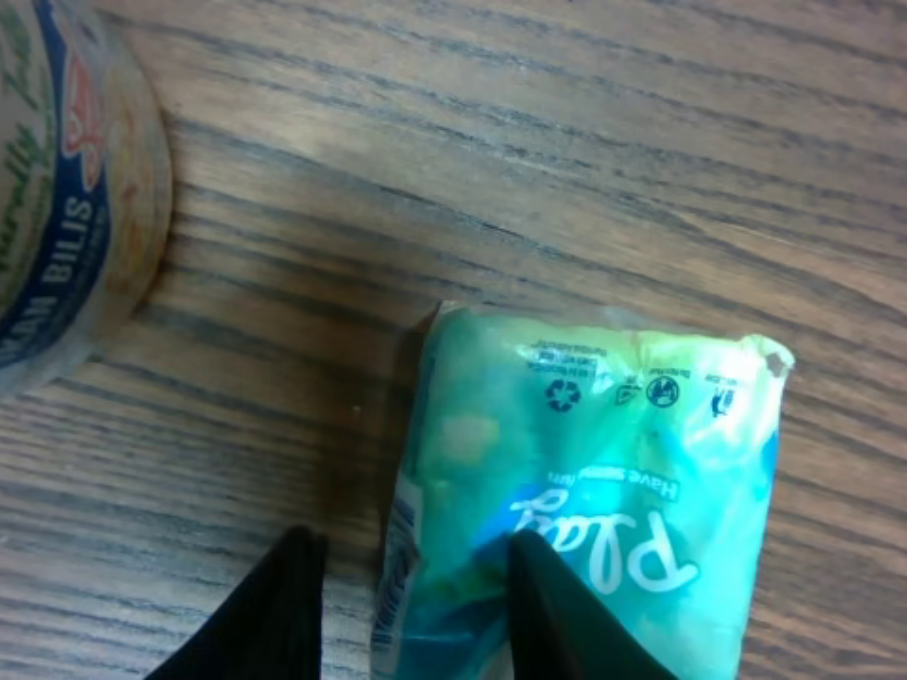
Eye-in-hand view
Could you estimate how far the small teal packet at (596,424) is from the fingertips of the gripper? 3.3cm
